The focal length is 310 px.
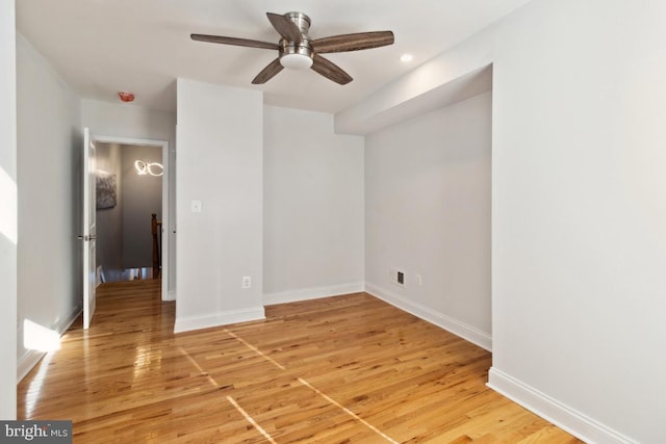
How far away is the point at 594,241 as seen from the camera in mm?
1660

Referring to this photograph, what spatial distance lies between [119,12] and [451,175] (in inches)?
117

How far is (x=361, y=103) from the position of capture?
3691mm

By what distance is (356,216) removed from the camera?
4.55 meters

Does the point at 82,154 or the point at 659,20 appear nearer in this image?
the point at 659,20

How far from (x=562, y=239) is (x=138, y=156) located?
7.66 meters

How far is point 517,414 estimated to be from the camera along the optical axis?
191 cm

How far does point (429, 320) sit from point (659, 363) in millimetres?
2069

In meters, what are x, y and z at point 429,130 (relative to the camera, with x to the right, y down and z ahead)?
(1.05, -1.00, 3.40)

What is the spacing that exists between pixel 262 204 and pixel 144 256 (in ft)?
17.4

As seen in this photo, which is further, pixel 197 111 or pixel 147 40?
pixel 197 111

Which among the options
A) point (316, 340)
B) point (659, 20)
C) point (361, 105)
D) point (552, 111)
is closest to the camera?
point (659, 20)

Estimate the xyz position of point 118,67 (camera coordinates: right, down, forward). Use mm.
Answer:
(-1933, -1395, 2809)

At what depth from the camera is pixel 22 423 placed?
161 cm

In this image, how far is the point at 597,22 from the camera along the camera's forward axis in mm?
1638

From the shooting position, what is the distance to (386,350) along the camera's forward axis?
2.73 metres

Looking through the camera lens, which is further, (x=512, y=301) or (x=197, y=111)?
(x=197, y=111)

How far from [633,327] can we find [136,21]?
343 centimetres

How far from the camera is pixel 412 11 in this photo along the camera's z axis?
79.6 inches

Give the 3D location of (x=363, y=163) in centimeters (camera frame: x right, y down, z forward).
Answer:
(45, -85, 457)

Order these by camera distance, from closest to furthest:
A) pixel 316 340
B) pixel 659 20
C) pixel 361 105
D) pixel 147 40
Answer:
1. pixel 659 20
2. pixel 147 40
3. pixel 316 340
4. pixel 361 105

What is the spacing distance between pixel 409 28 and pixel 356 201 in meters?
2.58

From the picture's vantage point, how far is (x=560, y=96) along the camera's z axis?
5.89ft
